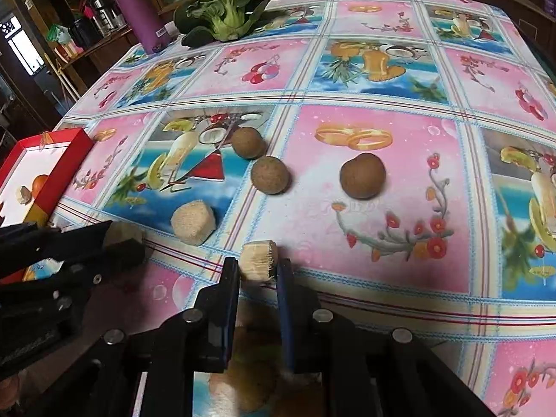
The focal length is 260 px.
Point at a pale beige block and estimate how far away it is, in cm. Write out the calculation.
Pixel: (258, 260)
Edge pixels: (258, 240), (258, 282)
Apparent span = 282 - 240 = 42 px
Real span ≈ 1.8 cm
Distance = focal length · real span / apparent span = 260 · 1.8 / 42 = 11.1 cm
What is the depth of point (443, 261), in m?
0.103
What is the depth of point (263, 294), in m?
0.122
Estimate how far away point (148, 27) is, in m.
0.398
